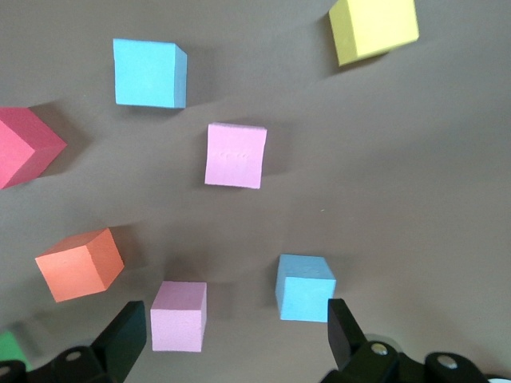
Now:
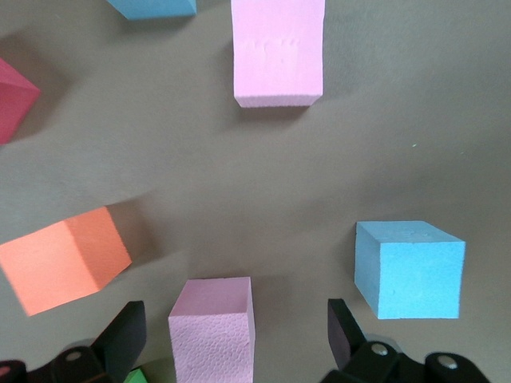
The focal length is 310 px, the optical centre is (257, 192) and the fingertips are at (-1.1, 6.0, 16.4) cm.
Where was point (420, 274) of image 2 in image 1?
[307, 296]
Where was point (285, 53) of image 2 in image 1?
[239, 161]
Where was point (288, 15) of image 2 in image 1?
[243, 140]
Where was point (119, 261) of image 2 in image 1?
[117, 267]
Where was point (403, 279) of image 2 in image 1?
[297, 298]
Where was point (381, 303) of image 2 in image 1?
[283, 310]
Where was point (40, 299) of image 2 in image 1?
[64, 292]
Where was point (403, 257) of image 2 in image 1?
[299, 286]
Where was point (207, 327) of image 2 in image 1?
[175, 317]
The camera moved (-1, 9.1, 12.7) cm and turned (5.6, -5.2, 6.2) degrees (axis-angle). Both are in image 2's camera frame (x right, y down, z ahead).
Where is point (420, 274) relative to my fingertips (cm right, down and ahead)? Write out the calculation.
Same point in image 1: (307, 296)
Lens distortion: small
With the camera's turn undone = (307, 296) rotated by (-5.6, 5.2, -6.2) degrees = (352, 326)
Shift in x = 352 - 420 = -68 px
Pixels from centre = 352 - 257 = 95 px
Depth = (focal length * move right - pixels from centre * move ahead) / shift = (310 * (-1) - 95 * 12.7) / (-68) = (-310 - 1206.5) / (-68) = -1516.5 / (-68) = 22.3 cm
Right of the camera = (x - centre x) * depth / focal length = (420 - 257) * 22.3 / 310 = 11.7 cm
Down from the camera = (y - centre y) * depth / focal length = (274 - 192) * 22.3 / 310 = 5.9 cm
From the fingertips = (right, down, depth) - fingertips = (11.7, 5.9, 22.3) - (-1.1, 6.0, 16.4) = (12.8, -0.1, 5.9) cm
Would the fingertips close on that exact spot? no
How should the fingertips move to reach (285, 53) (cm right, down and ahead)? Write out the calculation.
Same point in image 1: (239, 161)
Lens distortion: small
With the camera's turn undone = (239, 161) rotated by (-5.6, 5.2, -6.2) degrees = (266, 192)
Shift in y = 192 - 53 = 139 px
Pixels from centre = 192 - 192 = 0 px
Depth = (focal length * move down - pixels from centre * move ahead) / shift = (310 * 9.1 - 0 * 12.7) / 139 = (2821 - 0) / 139 = 2821 / 139 = 20.3 cm
Right of the camera = (x - centre x) * depth / focal length = (285 - 257) * 20.3 / 310 = 1.8 cm
Down from the camera = (y - centre y) * depth / focal length = (53 - 192) * 20.3 / 310 = -9.1 cm
From the fingertips = (right, down, depth) - fingertips = (1.8, -9.1, 20.3) - (-1.1, 6.0, 16.4) = (2.9, -15.1, 3.9) cm
Would the fingertips close on that exact spot? no
